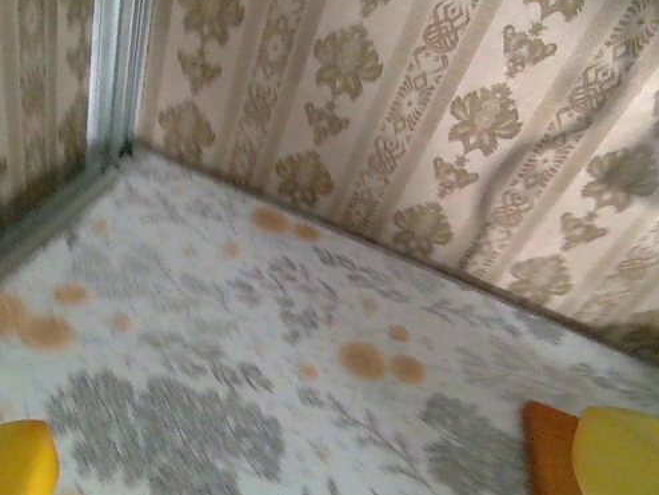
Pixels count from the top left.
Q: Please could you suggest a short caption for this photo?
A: Patterned corner seen from a gripper camera
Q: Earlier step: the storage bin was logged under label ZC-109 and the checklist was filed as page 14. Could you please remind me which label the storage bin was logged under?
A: ZC-109
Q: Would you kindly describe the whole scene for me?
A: The photo shows a corner where a pale surface with grey plant prints and orange spots meets beige walls patterned with stripes and flowers. A silvery strip runs up the corner at the upper left. Yellow shapes, probably the gripper's fingers, show at the lower edges, with an orange-brown piece beside the right one.
Q: What's the distance to the spot at pixel (x=62, y=330) from the camera position? Answer in a sentence.
A: From the lens, the spot at pixel (x=62, y=330) is about 360 millimetres away.
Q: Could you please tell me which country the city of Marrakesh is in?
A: Morocco
Q: Please report the distance between the lens and the spot at pixel (x=551, y=486). Answer in a sentence.
A: The camera depth at the spot at pixel (x=551, y=486) is 384 millimetres.
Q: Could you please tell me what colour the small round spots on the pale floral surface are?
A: Orange
